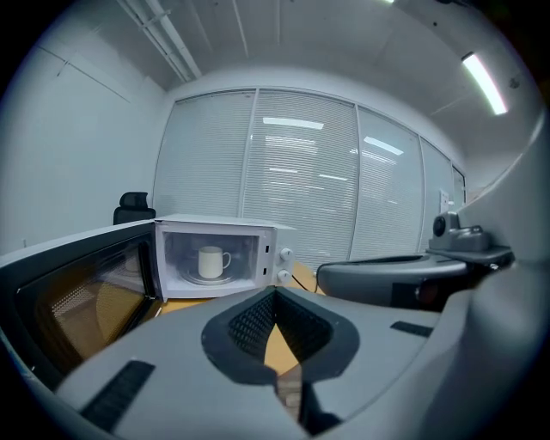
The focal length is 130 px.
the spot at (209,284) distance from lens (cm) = 39.1
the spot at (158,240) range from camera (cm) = 28.0
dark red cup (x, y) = Dark red cup not found.
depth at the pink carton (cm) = Not in this picture.
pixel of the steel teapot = No steel teapot in view.
